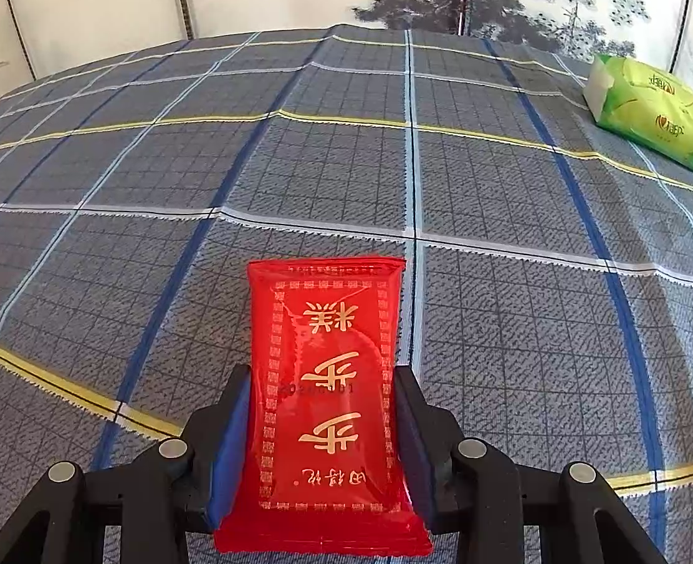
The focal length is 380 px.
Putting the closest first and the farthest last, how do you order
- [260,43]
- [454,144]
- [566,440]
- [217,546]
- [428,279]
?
[217,546], [566,440], [428,279], [454,144], [260,43]

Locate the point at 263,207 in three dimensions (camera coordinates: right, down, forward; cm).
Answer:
(-4.2, -3.8, 19.0)

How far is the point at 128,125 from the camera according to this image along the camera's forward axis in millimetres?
271

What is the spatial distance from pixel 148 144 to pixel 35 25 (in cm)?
79.4

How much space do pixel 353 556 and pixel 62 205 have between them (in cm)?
26.0

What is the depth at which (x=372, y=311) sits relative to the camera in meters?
0.128

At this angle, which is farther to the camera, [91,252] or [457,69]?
[457,69]

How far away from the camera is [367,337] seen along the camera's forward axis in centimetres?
12.2

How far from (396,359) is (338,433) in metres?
0.042

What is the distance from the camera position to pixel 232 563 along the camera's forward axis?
90mm

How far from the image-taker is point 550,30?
1.614 ft

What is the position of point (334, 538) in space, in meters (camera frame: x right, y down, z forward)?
(-0.002, 0.071, 0.089)

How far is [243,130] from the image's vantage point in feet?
0.803

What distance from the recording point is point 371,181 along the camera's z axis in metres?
0.203

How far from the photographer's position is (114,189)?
20.9 cm

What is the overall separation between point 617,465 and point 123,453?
0.180 meters

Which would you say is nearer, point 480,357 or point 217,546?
point 217,546

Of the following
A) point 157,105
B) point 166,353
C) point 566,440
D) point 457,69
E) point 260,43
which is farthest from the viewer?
point 260,43

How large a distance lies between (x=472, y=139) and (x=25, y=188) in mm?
345

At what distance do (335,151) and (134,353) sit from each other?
0.521ft

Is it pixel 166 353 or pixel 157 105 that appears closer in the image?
pixel 166 353

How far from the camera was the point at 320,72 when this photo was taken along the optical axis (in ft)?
1.019

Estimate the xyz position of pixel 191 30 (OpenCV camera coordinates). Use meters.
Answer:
(-0.285, -0.475, 0.565)
